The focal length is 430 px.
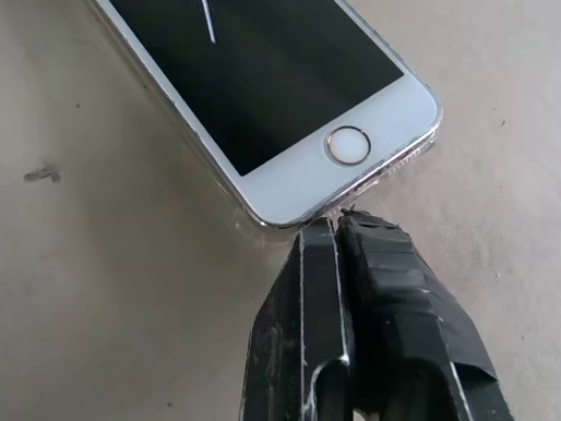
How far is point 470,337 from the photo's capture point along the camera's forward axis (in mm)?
61

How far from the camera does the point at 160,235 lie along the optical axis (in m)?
0.108

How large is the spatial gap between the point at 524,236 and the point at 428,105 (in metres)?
0.045

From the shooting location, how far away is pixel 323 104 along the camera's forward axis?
105 millimetres

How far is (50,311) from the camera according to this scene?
103 mm

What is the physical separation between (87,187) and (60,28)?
5.0 centimetres

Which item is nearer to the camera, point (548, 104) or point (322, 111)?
point (322, 111)

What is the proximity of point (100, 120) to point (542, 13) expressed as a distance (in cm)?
14.6

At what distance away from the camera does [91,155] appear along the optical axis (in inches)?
4.50

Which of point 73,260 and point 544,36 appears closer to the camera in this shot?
point 73,260

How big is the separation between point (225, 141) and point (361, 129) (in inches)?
1.31

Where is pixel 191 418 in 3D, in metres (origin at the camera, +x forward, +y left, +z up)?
(0.092, 0.019, -0.044)

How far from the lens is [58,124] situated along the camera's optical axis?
4.58 inches

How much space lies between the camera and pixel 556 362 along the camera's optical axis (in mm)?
106

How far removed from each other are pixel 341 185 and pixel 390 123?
0.071ft

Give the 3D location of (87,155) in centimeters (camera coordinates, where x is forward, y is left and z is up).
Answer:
(11.4, 5.1, 1.5)

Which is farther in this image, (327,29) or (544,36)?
(544,36)

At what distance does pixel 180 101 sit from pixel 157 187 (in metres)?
0.023

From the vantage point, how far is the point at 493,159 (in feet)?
0.399

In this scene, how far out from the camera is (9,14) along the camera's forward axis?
12.4cm

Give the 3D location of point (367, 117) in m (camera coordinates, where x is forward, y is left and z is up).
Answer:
(0.105, -0.022, 0.023)
